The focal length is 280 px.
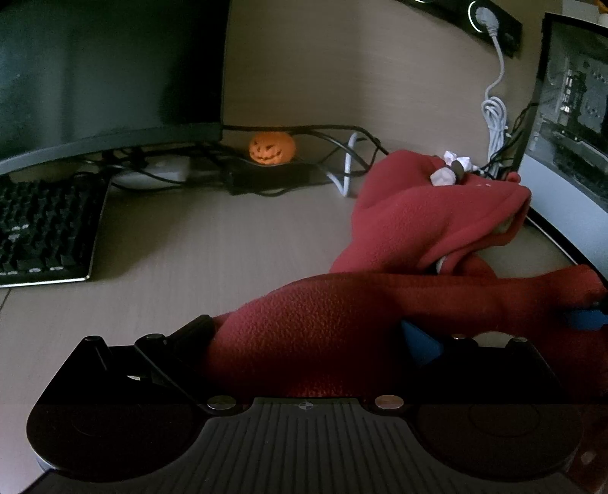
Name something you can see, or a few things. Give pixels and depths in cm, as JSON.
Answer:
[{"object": "monitor", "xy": [106, 72], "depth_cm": 16.6}, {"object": "desk", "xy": [213, 243], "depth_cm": 24.9}]

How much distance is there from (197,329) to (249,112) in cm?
30.3

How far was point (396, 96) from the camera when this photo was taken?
356 mm

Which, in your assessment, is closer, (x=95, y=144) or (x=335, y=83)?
(x=95, y=144)

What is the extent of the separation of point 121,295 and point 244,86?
0.906 feet

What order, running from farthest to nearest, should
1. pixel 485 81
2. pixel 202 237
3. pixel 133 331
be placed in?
1. pixel 485 81
2. pixel 202 237
3. pixel 133 331

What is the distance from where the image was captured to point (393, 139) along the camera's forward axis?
398mm

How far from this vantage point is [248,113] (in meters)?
0.328

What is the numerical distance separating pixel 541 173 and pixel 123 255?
1.911ft

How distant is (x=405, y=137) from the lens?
1.309 ft

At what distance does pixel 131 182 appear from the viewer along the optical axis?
0.283m

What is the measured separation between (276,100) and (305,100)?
1.55 inches

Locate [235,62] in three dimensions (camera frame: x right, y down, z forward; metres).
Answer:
(-0.089, -0.223, 0.283)

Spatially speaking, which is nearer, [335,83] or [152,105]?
[152,105]

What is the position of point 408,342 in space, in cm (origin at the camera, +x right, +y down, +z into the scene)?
(4.4, 4.3, 11.2)

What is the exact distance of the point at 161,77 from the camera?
0.188 m

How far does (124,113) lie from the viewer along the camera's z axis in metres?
0.194

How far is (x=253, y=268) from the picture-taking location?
23.1 cm
